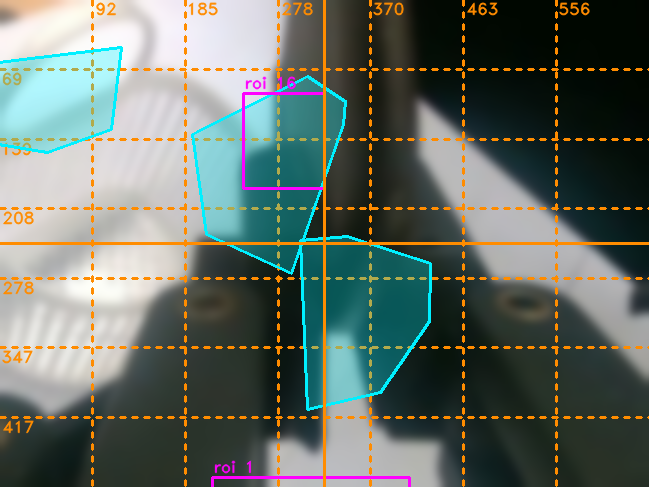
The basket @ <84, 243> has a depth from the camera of 0.35 metres.
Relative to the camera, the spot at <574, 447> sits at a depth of 0.06 metres.
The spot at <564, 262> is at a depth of 0.55 metres.
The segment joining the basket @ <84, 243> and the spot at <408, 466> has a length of 0.21 metres.
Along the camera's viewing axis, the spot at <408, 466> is 0.37 metres out.
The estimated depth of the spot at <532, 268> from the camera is 0.53 metres.
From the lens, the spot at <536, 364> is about 0.07 metres away.
